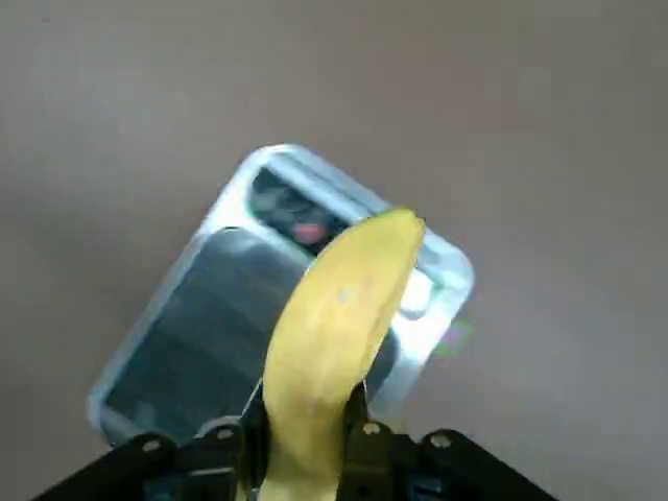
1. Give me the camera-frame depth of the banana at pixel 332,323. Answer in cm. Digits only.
12.7
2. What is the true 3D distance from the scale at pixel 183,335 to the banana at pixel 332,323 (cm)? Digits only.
16.6
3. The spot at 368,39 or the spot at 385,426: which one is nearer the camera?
spot at 385,426
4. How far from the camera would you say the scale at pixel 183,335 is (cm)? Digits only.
25.8
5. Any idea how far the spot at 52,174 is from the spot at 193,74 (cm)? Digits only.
11.6
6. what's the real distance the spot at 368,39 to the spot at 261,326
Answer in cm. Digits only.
21.0
